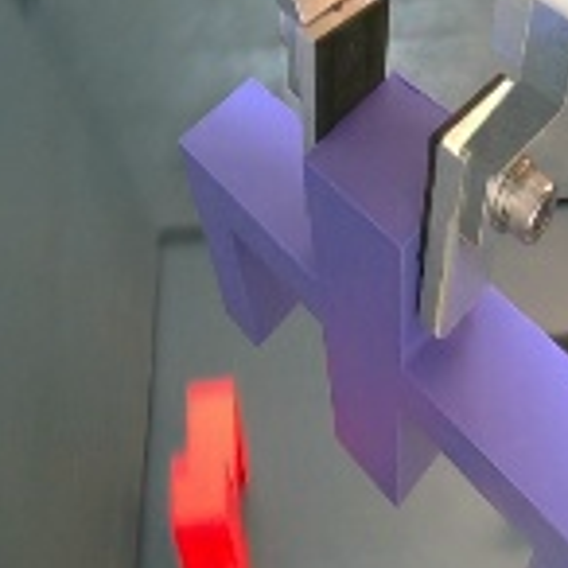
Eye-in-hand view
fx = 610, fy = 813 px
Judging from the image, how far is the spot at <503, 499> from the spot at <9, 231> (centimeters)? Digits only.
39.8

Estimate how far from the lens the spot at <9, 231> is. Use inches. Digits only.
17.9

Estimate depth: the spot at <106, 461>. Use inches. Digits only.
16.9

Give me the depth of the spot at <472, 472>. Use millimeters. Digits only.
159

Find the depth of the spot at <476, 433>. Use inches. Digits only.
5.9

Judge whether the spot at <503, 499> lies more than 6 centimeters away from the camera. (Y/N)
Y

